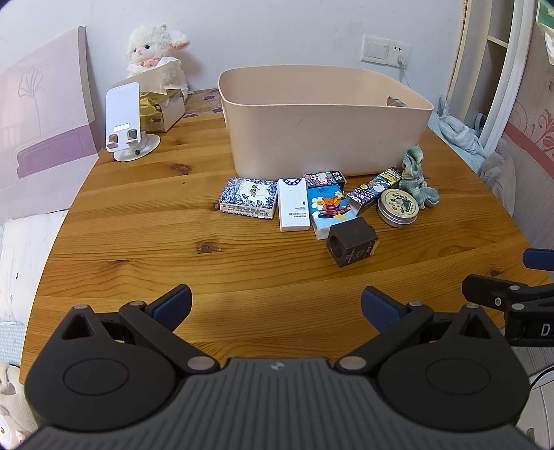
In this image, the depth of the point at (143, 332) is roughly 2.8 in.
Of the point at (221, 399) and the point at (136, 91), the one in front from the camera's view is the point at (221, 399).
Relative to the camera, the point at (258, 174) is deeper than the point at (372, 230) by 2.9 in.
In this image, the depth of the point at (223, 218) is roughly 11.7 in.
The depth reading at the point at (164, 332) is 2.9 in.
